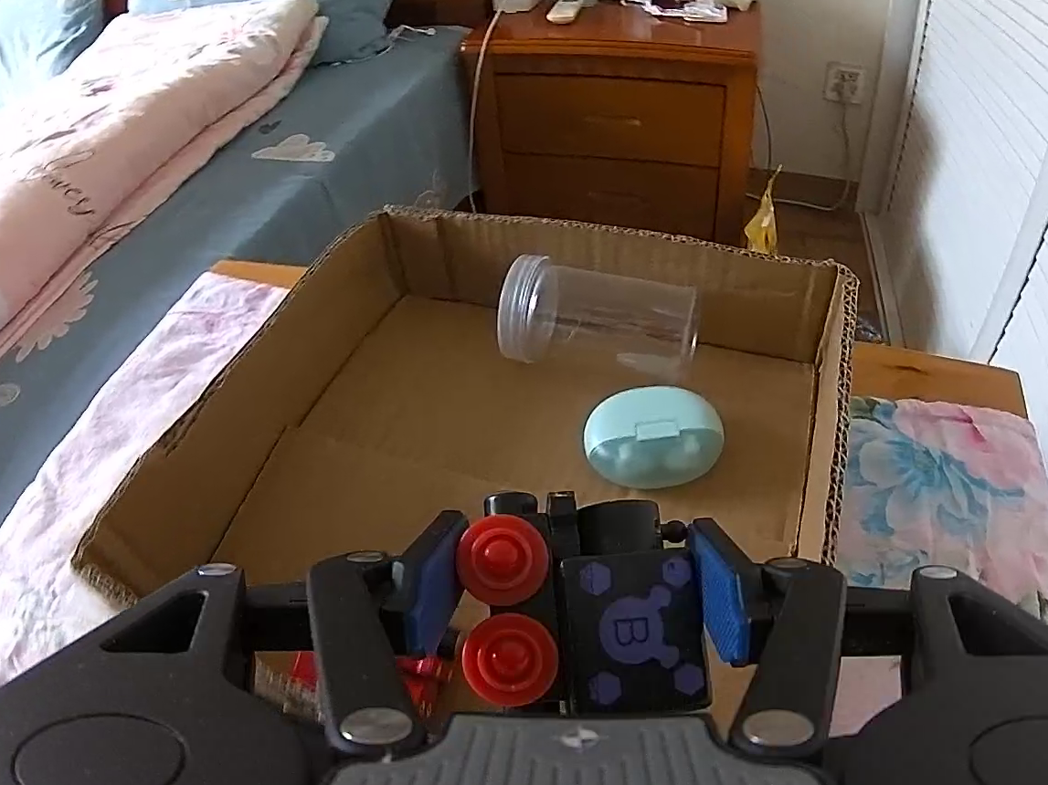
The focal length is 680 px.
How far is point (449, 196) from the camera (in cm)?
108.5
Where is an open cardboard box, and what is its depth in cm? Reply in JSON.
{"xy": [831, 404], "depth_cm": 24.8}
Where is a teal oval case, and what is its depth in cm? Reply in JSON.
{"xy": [653, 444], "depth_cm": 27.5}
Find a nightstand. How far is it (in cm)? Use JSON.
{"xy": [621, 110], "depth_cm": 101.9}
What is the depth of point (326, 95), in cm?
91.4
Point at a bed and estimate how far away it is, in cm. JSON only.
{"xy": [144, 157], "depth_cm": 69.8}
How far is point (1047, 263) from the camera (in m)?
0.540
